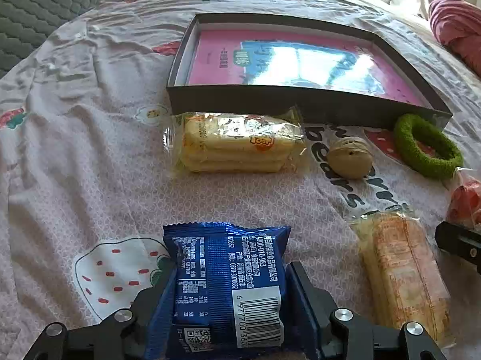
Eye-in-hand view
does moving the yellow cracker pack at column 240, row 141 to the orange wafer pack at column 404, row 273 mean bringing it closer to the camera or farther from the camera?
Closer.
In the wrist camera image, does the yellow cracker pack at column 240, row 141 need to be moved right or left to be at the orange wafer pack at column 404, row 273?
Right.
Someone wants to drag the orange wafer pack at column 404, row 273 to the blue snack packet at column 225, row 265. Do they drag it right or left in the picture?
Left.
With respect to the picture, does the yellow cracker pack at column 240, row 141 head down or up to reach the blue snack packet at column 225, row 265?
Down.
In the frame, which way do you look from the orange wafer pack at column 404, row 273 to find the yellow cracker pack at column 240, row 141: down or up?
Up.
